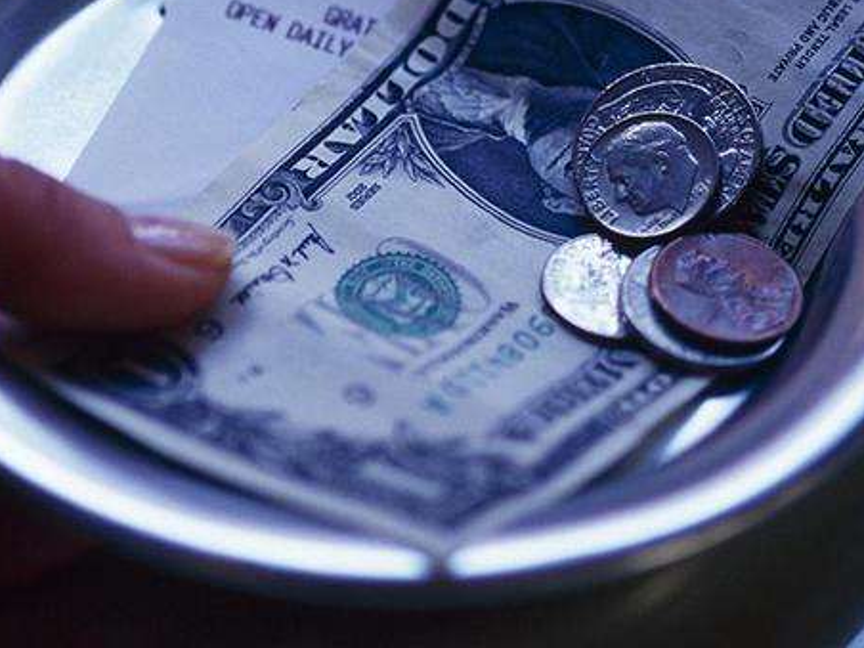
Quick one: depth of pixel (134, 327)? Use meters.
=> 0.289 meters.
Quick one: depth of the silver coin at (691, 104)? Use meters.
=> 0.320 meters.
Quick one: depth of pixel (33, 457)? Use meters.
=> 0.269 meters.
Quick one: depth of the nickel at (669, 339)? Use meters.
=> 0.297 meters.
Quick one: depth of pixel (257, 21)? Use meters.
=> 0.345 meters.
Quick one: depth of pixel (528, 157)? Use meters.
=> 0.326 meters.
